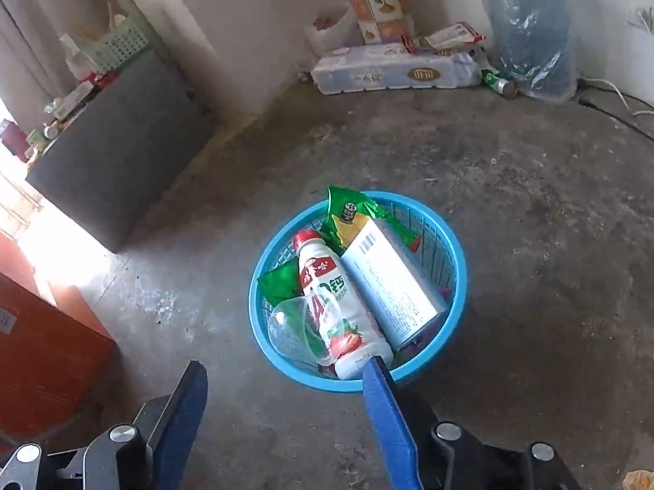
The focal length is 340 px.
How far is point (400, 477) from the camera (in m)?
0.072
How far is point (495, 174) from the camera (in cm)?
58.5
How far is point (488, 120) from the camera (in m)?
0.659
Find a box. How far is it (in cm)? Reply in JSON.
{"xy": [401, 296], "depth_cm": 33.0}
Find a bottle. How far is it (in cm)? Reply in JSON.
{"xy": [355, 339], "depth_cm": 33.6}
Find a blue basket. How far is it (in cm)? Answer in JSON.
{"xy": [441, 256], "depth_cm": 36.0}
